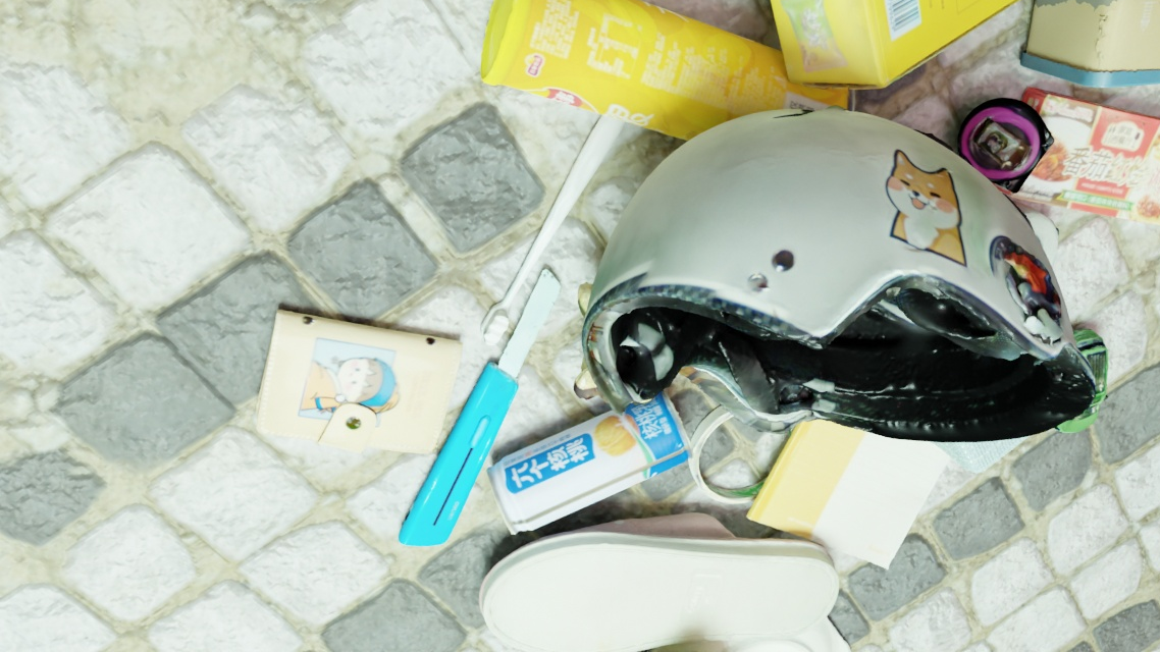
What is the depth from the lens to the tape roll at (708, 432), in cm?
70.0
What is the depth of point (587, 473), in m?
0.62
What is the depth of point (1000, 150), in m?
0.61
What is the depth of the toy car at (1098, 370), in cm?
75.1
